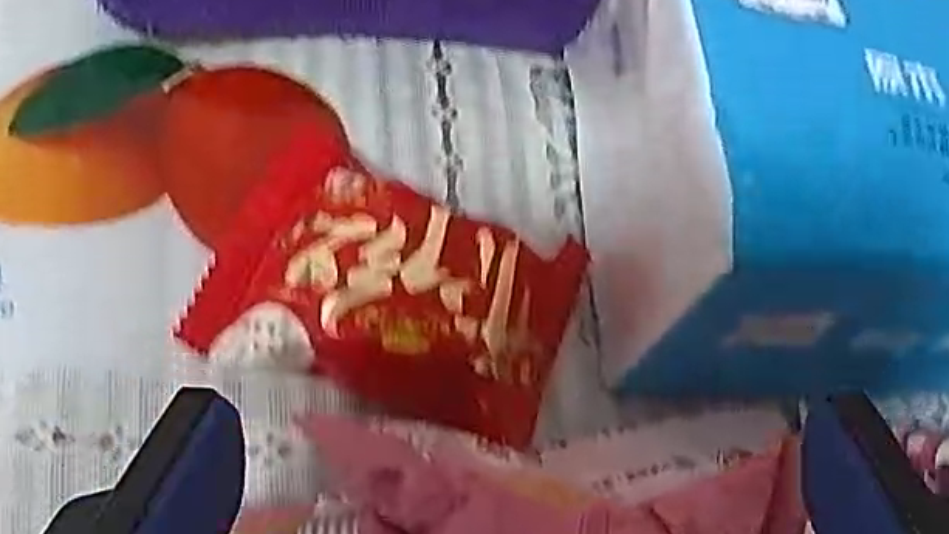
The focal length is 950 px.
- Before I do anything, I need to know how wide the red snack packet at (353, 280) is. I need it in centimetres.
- It's about 3.8 centimetres across.
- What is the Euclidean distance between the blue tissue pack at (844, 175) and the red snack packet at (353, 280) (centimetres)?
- 9.0 centimetres or so.
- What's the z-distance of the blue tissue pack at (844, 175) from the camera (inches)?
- 6.6 inches from the camera.
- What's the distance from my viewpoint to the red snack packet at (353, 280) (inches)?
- Estimated at 6.5 inches.
